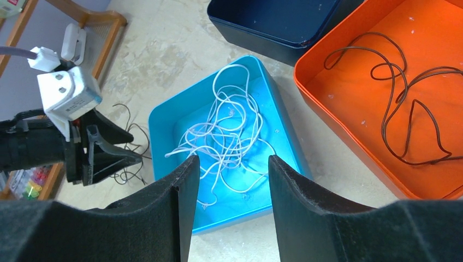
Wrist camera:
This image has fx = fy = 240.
Q1. Are my finger tips less than 20 centimetres off from the orange tray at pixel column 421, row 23?
A1. no

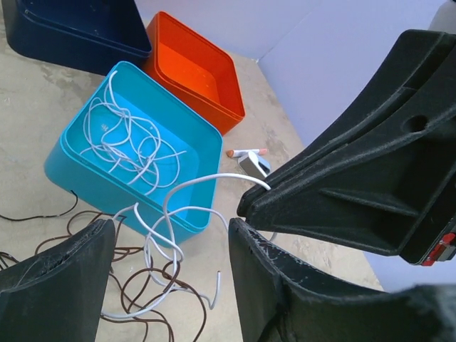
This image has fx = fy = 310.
Q2. Are my finger tips less than 34 centimetres off from the teal bin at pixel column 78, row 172?
A2. yes

